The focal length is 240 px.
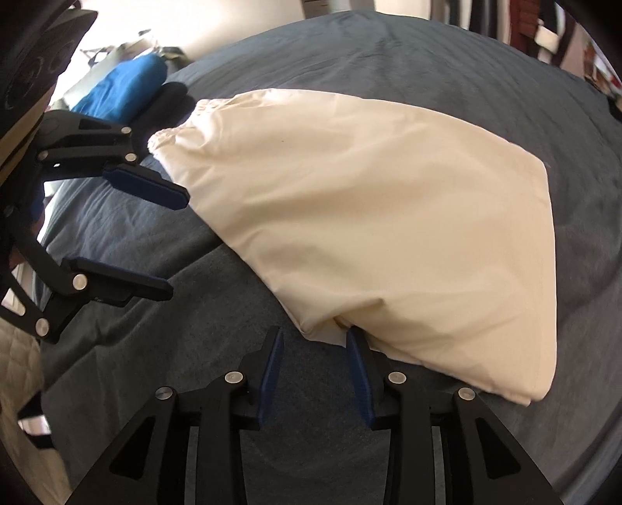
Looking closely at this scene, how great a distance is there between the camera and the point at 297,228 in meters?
0.152

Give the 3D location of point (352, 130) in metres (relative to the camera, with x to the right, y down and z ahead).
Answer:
(0.034, -0.121, 0.186)

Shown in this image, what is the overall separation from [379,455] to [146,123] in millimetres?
446

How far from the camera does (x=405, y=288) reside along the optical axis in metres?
0.125

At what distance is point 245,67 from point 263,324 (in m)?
0.493

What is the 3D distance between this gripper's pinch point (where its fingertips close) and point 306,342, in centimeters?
0.7

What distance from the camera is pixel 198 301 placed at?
0.479 feet

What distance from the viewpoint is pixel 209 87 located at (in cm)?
32.3

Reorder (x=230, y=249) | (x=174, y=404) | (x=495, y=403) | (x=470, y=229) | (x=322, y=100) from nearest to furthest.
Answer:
(x=174, y=404), (x=495, y=403), (x=470, y=229), (x=230, y=249), (x=322, y=100)

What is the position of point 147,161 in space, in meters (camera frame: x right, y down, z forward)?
(-0.224, -0.143, 0.244)

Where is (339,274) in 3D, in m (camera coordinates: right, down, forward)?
(0.015, 0.004, 0.134)

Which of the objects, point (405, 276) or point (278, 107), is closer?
point (405, 276)

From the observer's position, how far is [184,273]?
0.156 meters

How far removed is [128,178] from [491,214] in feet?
0.779

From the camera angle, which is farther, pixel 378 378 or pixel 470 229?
pixel 470 229

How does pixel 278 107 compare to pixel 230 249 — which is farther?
pixel 278 107

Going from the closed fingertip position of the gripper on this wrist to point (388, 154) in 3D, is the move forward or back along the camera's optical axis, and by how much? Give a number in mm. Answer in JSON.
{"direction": "forward", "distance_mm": 36}

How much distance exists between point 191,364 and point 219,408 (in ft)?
0.264

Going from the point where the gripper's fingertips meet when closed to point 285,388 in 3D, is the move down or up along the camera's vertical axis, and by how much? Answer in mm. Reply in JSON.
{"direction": "down", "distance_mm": 29}

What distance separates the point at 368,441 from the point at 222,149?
0.248 metres

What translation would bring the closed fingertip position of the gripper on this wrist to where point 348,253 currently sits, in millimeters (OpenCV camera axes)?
(20, -45, 10)

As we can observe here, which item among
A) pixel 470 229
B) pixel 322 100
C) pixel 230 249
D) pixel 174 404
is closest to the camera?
pixel 174 404

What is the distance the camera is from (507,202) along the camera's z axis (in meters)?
0.134

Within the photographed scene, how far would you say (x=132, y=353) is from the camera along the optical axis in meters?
0.140

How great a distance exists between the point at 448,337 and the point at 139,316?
8.50 inches

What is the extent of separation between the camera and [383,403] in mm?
65

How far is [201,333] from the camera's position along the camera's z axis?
0.137 m
